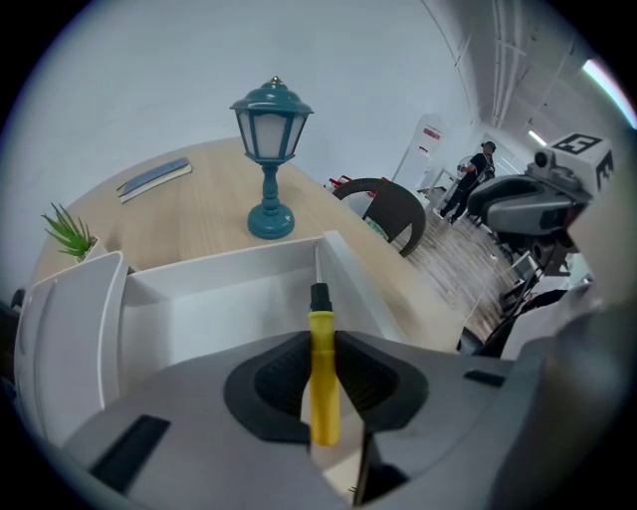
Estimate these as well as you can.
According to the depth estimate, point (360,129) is 35 inches from the camera.
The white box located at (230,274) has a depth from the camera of 5 inches.
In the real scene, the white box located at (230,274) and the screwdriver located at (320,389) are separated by 5 inches, point to point.
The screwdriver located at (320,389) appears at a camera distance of 4 inches.
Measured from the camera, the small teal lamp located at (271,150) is 5 inches away.
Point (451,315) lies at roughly 8 inches from the camera.
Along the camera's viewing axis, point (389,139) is 45 inches out.
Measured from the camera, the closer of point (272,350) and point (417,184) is point (272,350).
